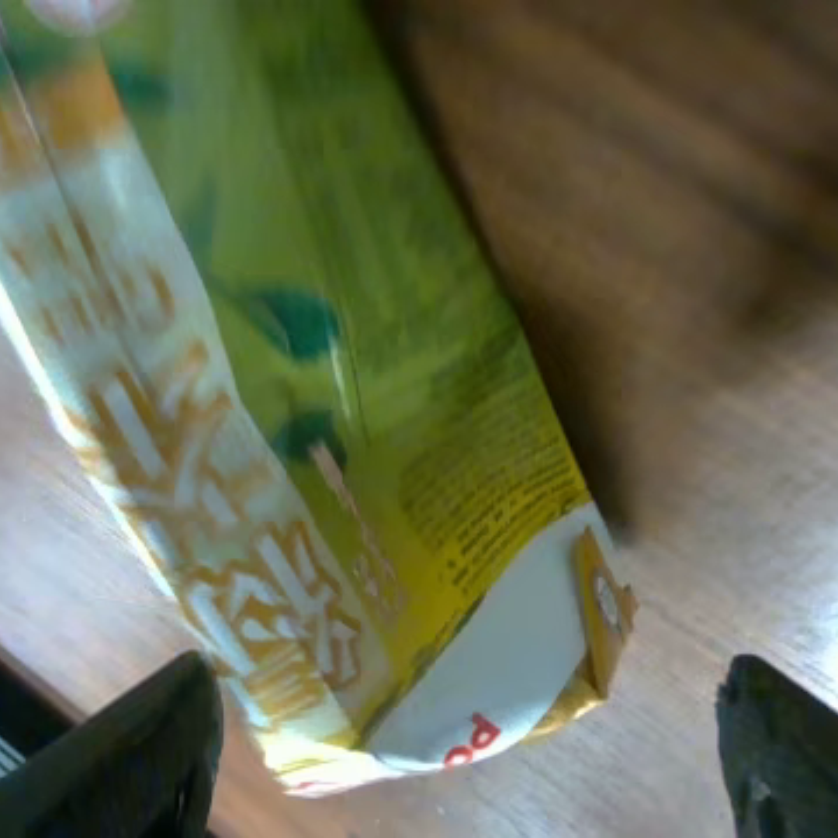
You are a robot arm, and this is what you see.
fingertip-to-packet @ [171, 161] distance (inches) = 2.8
